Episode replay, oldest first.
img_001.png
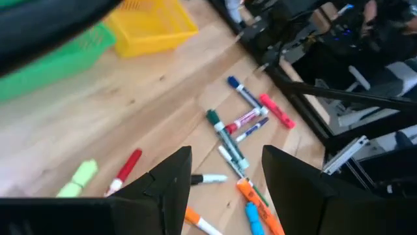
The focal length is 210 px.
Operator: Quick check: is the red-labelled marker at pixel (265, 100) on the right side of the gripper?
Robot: Yes
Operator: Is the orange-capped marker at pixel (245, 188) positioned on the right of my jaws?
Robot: Yes
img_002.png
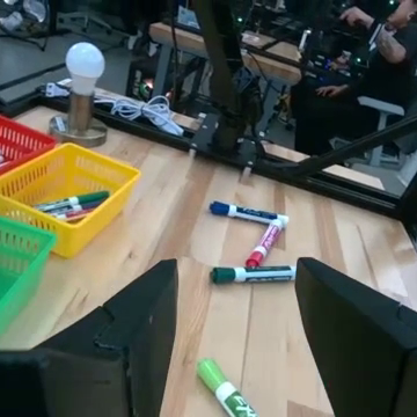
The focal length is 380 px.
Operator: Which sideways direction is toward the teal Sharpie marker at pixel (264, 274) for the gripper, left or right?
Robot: Right
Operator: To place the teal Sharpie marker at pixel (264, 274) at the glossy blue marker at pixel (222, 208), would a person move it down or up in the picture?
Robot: Up
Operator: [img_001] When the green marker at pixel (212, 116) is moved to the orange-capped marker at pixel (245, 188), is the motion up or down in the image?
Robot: Down
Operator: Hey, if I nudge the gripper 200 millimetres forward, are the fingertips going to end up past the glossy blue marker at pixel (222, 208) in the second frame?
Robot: No
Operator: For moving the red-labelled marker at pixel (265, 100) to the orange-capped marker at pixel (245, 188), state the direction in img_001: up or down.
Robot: Down
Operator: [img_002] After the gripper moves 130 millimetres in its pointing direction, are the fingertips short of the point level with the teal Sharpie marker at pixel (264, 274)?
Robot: Yes
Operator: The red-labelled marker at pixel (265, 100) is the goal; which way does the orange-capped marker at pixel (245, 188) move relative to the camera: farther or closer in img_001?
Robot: Farther
